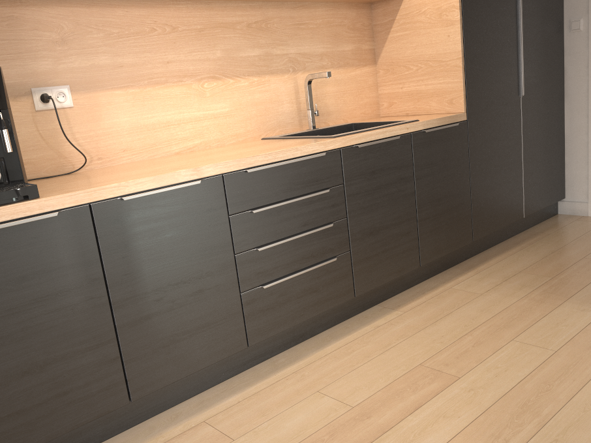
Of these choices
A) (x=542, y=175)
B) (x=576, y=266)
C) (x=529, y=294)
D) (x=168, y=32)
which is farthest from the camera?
(x=542, y=175)

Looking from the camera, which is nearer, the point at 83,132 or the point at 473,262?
the point at 83,132

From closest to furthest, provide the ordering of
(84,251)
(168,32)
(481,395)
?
(84,251), (481,395), (168,32)

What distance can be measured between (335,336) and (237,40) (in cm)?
148

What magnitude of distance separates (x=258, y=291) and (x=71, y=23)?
1280mm

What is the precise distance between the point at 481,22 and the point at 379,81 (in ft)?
2.18

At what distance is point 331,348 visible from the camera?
8.00ft

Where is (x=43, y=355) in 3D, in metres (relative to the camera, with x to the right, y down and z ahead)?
(-0.76, 0.40, 1.75)

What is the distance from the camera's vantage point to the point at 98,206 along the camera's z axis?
1.82m

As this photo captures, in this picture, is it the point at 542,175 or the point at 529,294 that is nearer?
the point at 529,294

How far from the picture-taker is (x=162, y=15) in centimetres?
255

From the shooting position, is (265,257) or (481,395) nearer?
(481,395)

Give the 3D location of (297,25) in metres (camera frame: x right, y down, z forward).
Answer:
(0.01, -1.03, 3.05)

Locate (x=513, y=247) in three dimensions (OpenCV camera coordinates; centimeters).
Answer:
(132, 16, 347)

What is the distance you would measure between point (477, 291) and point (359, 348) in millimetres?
807

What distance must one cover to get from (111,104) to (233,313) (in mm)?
1016

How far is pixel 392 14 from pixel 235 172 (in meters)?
1.72

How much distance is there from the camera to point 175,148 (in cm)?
265

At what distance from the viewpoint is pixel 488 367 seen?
212 centimetres

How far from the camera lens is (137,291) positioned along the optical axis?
1936 millimetres

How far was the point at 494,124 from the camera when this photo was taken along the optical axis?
3.33m

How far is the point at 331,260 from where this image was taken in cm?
252

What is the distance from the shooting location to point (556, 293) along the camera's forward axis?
8.88 ft
